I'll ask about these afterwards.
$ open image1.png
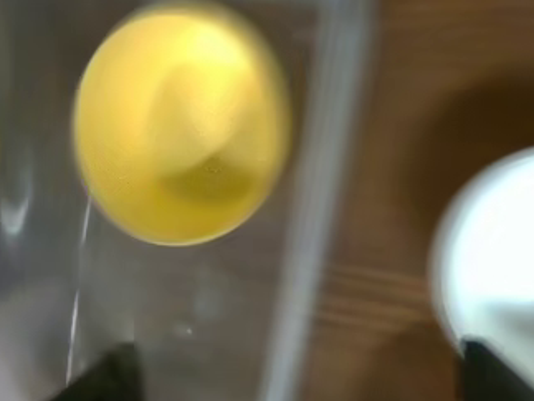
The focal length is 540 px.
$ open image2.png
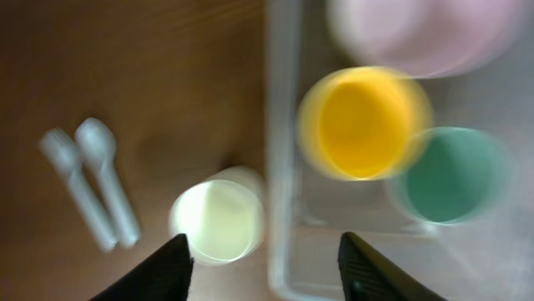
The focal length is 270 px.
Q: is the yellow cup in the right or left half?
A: right
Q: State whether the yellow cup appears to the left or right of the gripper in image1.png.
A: left
